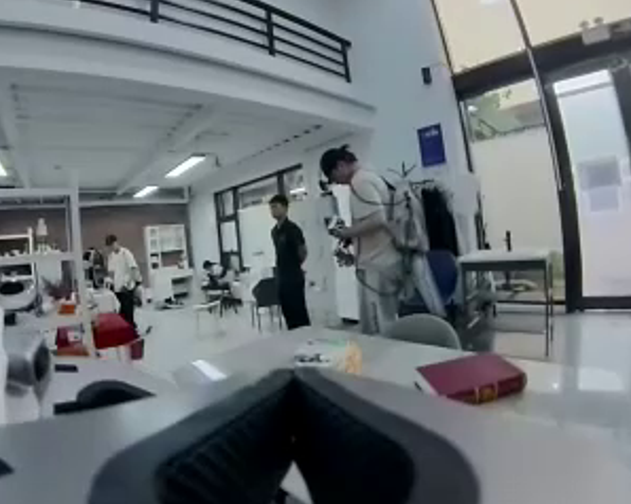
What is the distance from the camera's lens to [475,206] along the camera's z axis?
310.6 cm

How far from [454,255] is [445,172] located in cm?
100.1

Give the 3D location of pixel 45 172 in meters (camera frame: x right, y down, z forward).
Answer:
(-4.330, -1.149, 4.040)

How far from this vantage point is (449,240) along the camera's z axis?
315.9 centimetres

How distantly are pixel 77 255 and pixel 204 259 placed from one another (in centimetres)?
357.2

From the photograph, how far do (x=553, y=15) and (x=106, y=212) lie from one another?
6981 mm

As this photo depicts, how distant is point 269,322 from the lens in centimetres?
481.9

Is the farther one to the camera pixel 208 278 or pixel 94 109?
pixel 208 278

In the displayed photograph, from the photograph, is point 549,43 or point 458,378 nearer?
point 458,378

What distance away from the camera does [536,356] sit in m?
2.27

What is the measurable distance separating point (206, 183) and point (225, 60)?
10.155 feet

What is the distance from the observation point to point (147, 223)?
5.28m

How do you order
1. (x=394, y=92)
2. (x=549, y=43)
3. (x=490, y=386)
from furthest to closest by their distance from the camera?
(x=394, y=92), (x=549, y=43), (x=490, y=386)

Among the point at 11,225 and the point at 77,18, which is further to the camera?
the point at 11,225

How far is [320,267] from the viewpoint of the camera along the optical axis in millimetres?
4018

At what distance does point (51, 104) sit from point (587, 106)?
212.19 inches

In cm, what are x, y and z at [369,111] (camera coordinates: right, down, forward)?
(71.7, -180.5, 384.8)

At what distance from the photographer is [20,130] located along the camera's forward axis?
101.12 inches

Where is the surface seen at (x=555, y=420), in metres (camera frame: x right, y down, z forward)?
(0.488, 0.357, 0.548)

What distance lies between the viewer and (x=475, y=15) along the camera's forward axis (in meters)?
2.99

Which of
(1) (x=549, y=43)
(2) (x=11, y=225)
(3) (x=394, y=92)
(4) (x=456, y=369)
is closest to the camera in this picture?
(4) (x=456, y=369)

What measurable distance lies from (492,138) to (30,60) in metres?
4.33

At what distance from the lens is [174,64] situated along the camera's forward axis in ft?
6.95
